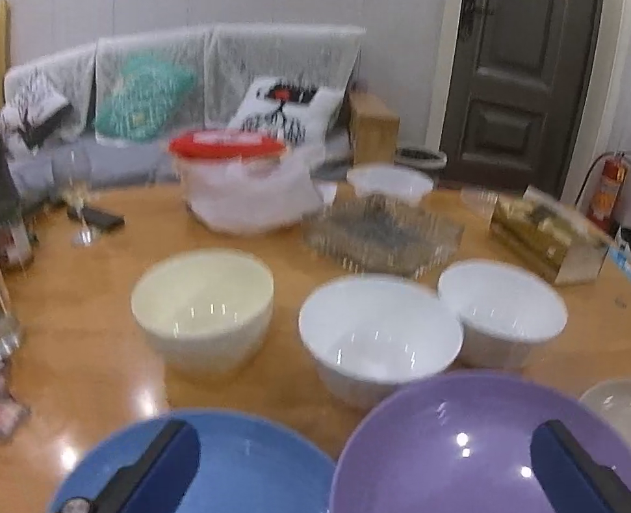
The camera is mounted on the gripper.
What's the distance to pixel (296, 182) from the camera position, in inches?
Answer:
19.1 in
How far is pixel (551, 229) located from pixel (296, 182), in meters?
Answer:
0.333 m
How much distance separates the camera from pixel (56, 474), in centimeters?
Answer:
21.4 cm
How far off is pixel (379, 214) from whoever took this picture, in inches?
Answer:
22.1 in
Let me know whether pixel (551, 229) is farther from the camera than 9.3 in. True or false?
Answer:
true
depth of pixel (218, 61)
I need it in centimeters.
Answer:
154.1 cm
